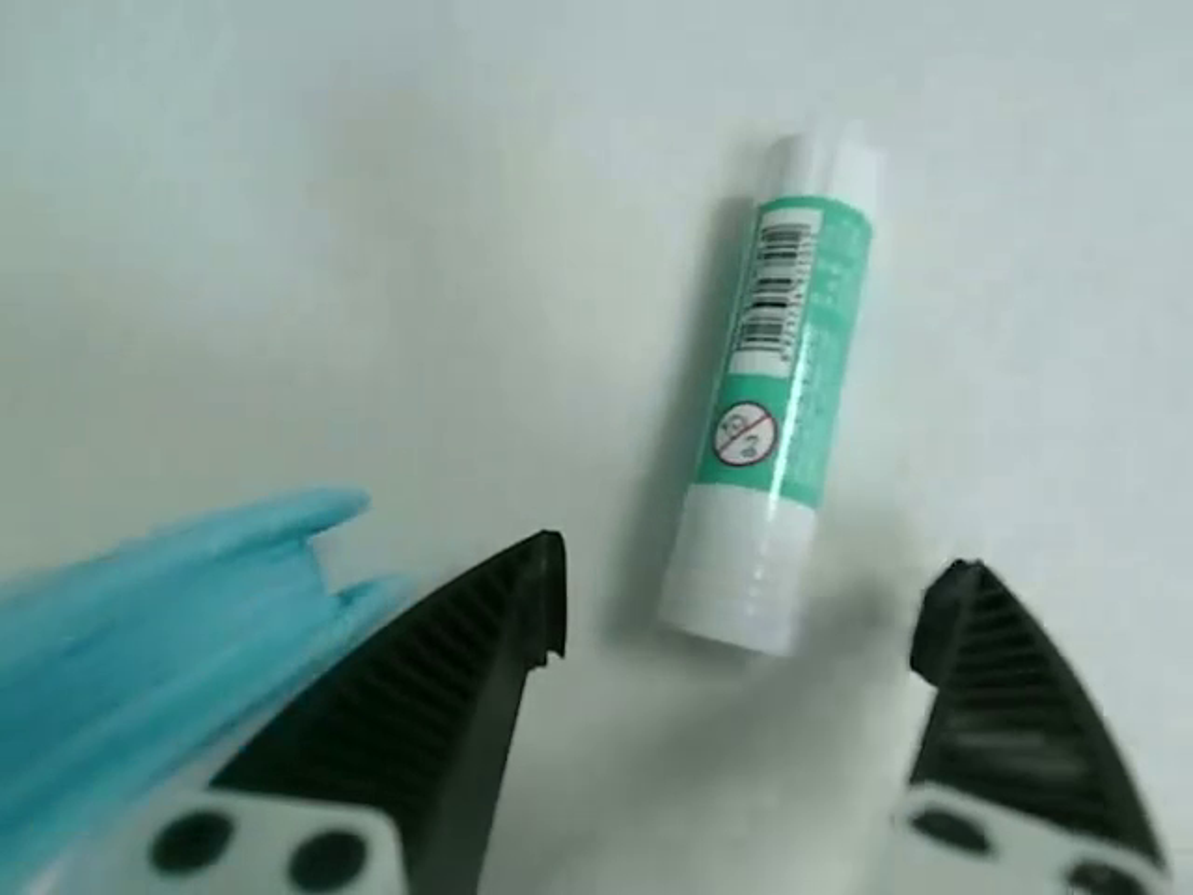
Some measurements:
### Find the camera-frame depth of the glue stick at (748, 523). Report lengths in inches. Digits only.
5.7

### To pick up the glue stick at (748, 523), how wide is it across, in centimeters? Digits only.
2.2

